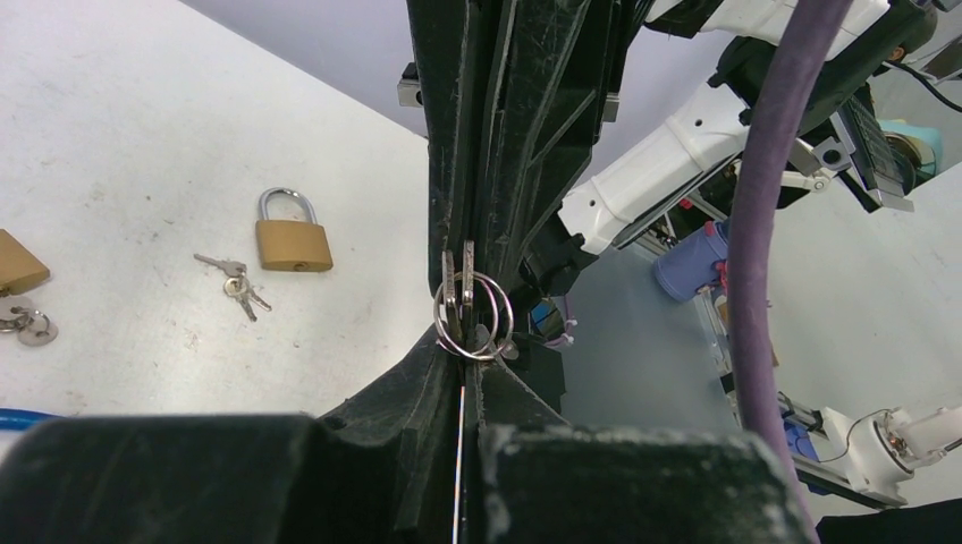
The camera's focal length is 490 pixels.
**Suppose the image were accidentally flipped left-to-right. On which side of centre would the brass padlock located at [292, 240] then be, right or left? Format: JSON**
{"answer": "right"}

**In this photo, which way should my eyes move to go from the lock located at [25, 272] to the key located at [235, 269], right or left? Format: JSON**
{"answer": "right"}

**Trimming the picture from its right side, which would disappear sooner: the brass padlock or the lock? Format: JSON**
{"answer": "the brass padlock"}

**If I crop the image to keep only what lies right of the gripper, will the key located at [235, 269] still be in the crop? Format: JSON**
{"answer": "no"}

